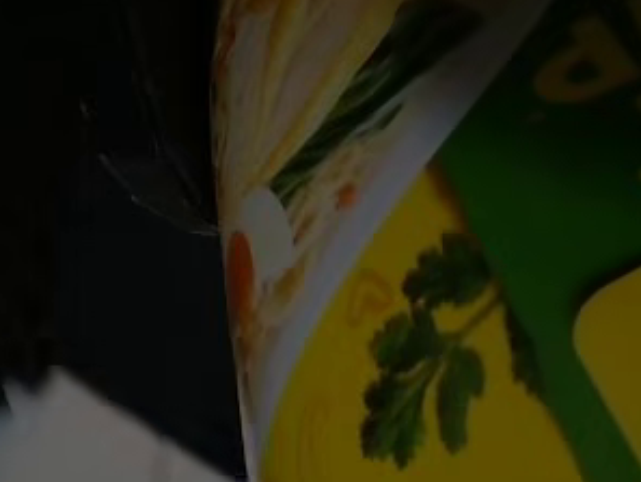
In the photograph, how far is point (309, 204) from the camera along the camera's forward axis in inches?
2.71

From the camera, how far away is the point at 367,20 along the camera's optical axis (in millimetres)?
73

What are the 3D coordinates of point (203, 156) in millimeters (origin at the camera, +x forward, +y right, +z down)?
(91, -12, -9)

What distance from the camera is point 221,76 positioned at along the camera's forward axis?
0.287ft

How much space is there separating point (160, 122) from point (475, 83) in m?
0.034

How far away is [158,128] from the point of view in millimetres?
84

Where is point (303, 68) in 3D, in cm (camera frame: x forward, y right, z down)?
(7.7, -0.1, -1.5)

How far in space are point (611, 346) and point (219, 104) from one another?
47 mm

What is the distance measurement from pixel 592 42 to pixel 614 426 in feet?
0.090

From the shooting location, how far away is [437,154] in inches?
2.43

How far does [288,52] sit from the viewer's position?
0.260ft

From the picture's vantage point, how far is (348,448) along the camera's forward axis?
6.1cm

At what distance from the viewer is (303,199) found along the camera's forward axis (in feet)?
0.228

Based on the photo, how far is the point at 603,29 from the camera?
0.205 feet

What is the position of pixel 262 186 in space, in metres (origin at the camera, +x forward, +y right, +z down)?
(0.075, -0.005, -0.004)
